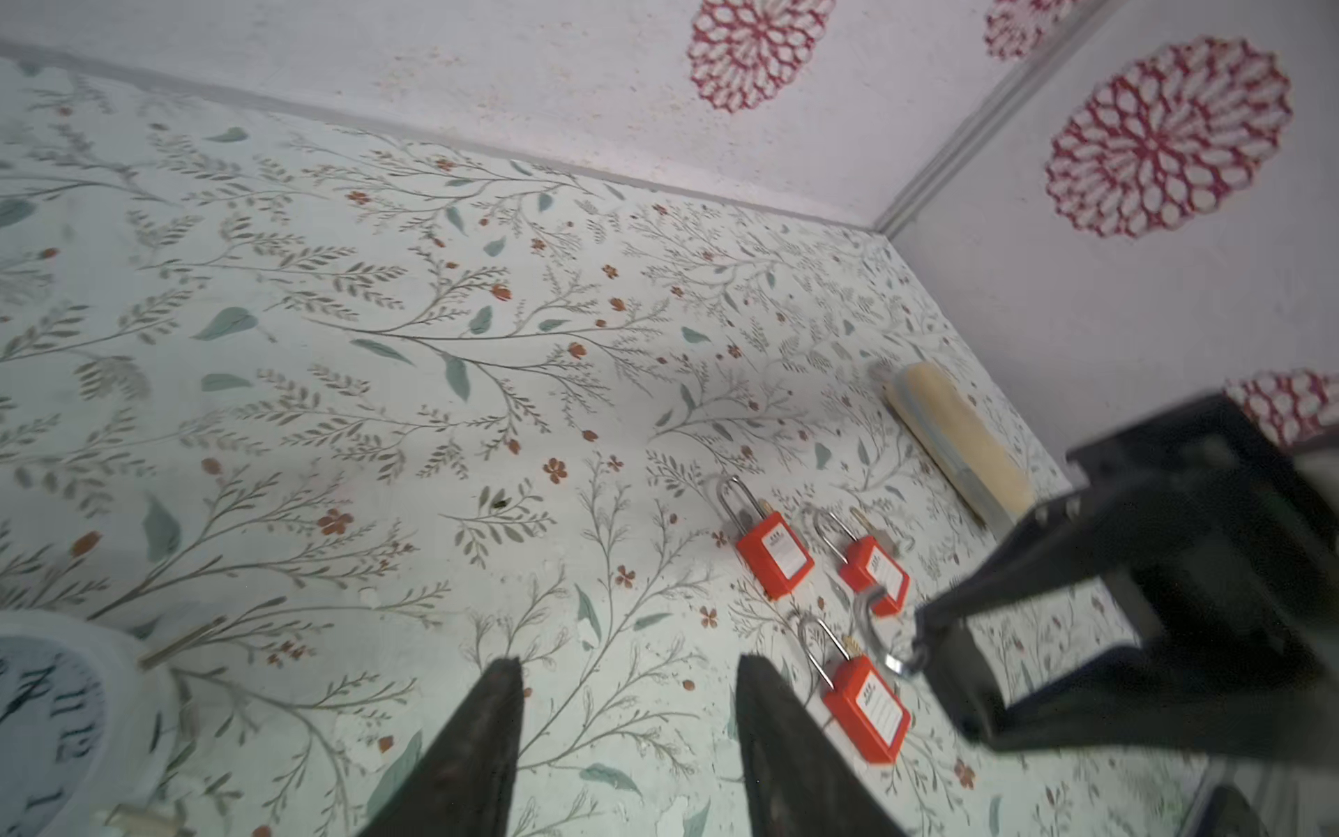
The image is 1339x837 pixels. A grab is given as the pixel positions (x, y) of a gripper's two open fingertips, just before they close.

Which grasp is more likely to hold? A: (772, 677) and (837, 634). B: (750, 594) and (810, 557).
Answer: B

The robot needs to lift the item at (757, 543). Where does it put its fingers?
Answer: [[743, 511], [800, 602]]

